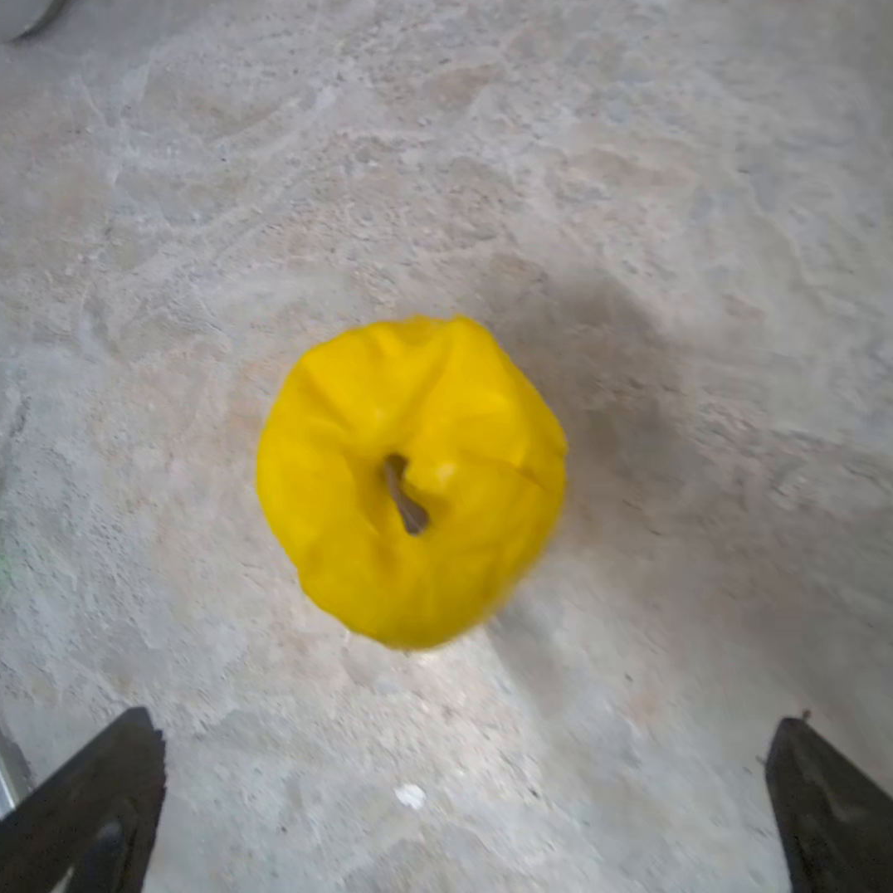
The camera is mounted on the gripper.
- What's the approach distance from the fingertips to the lumpy yellow plastic fruit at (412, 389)?
- Around 3.9 cm.
- What's the approach distance from the fingertips to the marble?
- Around 9.0 cm.
- Which direction, left or right, aligns the end effector with the lumpy yellow plastic fruit?
- Left.
- How far across, left or right, is the marble from the jaws?
- Right: 9.4 cm.
